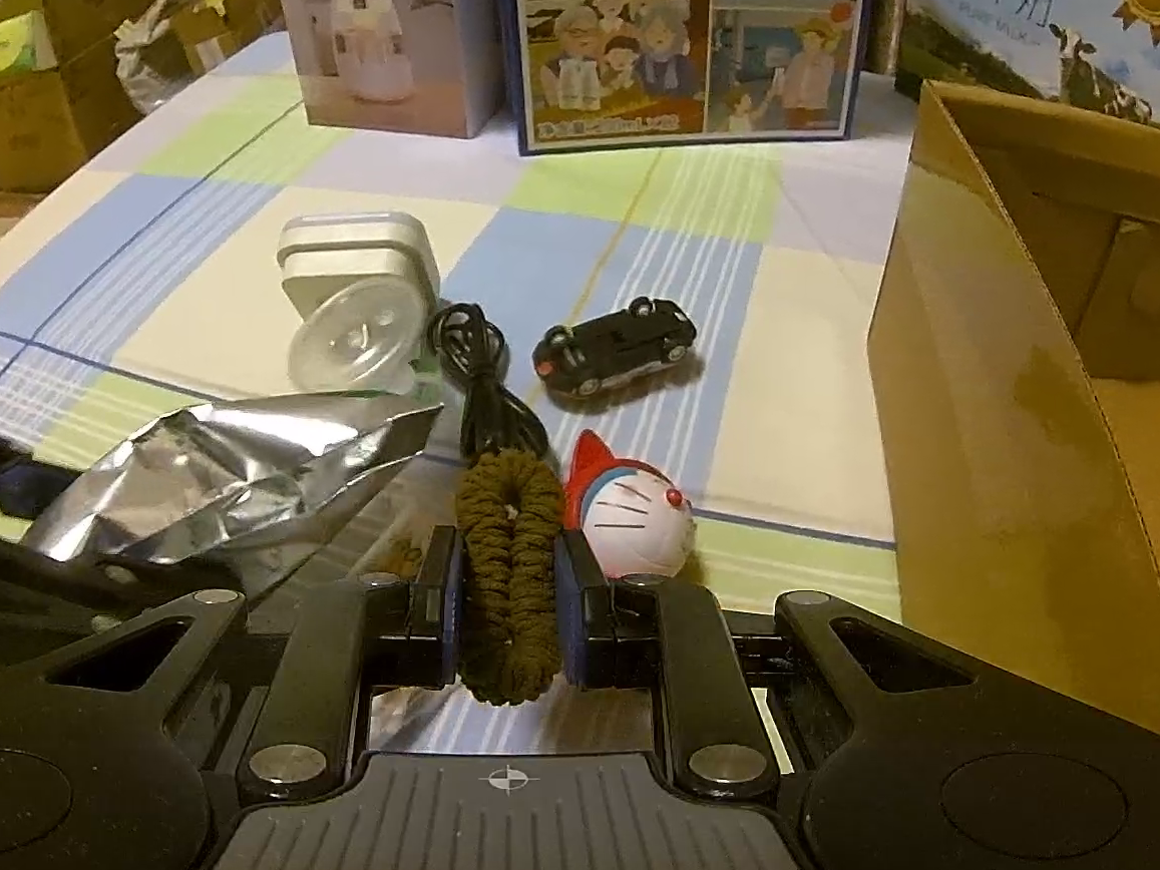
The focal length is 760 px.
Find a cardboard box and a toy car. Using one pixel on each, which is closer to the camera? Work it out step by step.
Cardboard box: pixel (1096, 490), depth ≈ 10.4 cm
Toy car: pixel (595, 355), depth ≈ 29.4 cm
Depths: 10.4 < 29.4
Answer: cardboard box
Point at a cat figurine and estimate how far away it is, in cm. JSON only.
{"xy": [628, 508], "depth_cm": 21.2}
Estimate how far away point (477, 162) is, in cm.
45.0
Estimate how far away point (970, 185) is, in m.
0.180
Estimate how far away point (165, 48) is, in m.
1.022
